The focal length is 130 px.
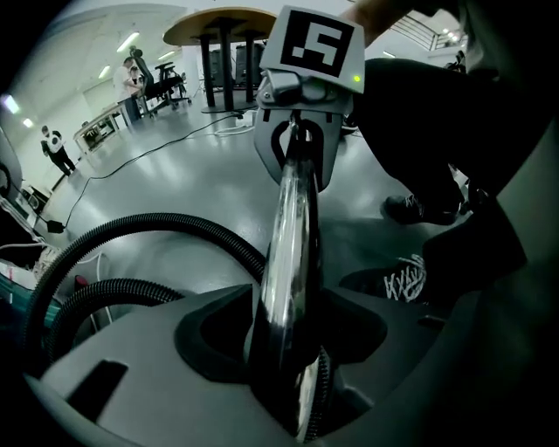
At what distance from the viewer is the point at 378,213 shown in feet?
1.16

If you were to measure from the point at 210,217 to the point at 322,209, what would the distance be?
29.5 centimetres

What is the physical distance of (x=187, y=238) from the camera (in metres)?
0.27

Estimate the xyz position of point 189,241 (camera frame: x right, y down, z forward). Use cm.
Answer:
(-20.9, 4.6, 27.0)

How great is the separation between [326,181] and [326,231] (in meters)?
0.16

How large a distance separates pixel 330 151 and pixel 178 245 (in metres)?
0.35

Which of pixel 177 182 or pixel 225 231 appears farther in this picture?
pixel 177 182

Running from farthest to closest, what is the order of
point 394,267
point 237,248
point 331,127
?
point 394,267 > point 237,248 > point 331,127

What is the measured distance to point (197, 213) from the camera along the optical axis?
314 mm

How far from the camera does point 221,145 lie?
1.655 ft

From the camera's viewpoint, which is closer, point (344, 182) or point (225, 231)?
point (225, 231)

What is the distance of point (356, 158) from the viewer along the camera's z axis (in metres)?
0.52

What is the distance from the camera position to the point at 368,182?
43.9 cm

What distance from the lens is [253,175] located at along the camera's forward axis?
1.341 ft

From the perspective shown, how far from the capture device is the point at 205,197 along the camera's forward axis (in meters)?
0.34

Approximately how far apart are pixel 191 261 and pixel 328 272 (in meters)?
0.29

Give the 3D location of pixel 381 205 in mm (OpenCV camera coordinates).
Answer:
(337, -53, 377)

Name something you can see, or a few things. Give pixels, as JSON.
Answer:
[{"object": "hose", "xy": [157, 228]}, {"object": "chrome tube", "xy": [293, 227]}, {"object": "dark shoe", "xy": [397, 278]}]
